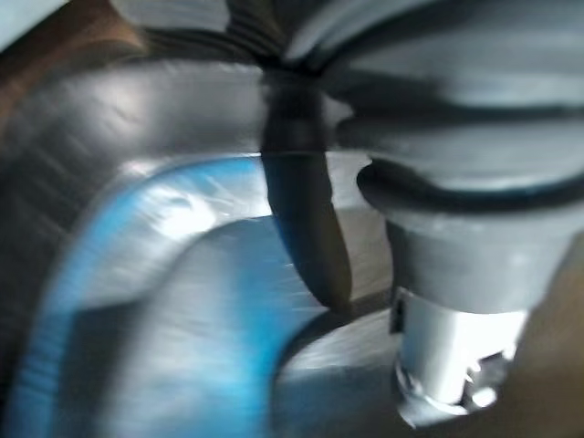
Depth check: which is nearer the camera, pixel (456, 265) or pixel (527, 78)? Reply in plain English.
Between pixel (456, 265) and pixel (527, 78), the one more in the foreground is pixel (527, 78).
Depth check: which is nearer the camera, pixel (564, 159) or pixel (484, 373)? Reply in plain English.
Between pixel (564, 159) and pixel (484, 373), the one more in the foreground is pixel (564, 159).
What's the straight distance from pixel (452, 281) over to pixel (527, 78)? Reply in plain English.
A string stretched from pixel (452, 281) to pixel (527, 78) would measure 61 millimetres.
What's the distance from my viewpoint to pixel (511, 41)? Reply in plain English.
Pixel (511, 41) has a depth from the camera of 80 millimetres.
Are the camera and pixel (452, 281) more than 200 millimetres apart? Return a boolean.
False
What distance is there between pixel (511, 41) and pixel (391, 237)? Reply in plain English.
Between pixel (511, 41) and pixel (391, 237), the distance is 66 millimetres.
